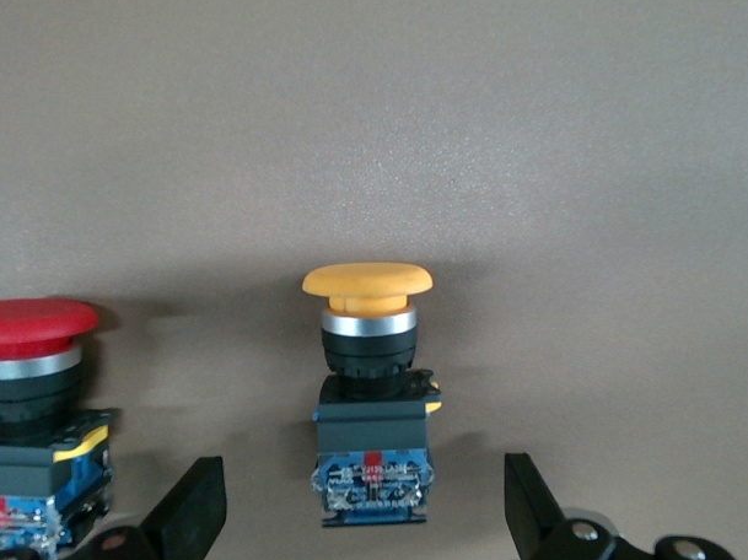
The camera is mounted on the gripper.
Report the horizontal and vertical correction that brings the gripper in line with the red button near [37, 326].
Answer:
left: 9.3 cm, up: 5.2 cm
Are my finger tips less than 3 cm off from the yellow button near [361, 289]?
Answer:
no
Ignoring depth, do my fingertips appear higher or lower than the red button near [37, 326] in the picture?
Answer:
lower
